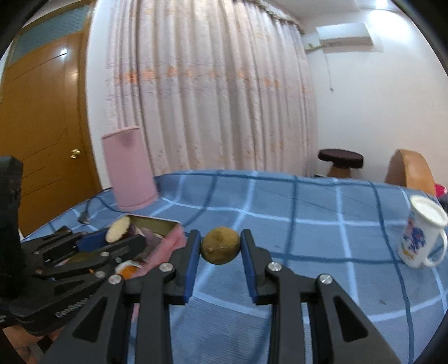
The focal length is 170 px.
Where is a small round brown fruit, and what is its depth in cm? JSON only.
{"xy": [221, 248], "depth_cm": 10.7}
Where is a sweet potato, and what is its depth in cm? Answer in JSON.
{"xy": [119, 228], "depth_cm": 14.3}
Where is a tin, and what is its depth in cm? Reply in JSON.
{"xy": [167, 225], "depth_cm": 27.9}
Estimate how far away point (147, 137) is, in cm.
99.9
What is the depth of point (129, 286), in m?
0.066
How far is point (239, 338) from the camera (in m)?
0.129
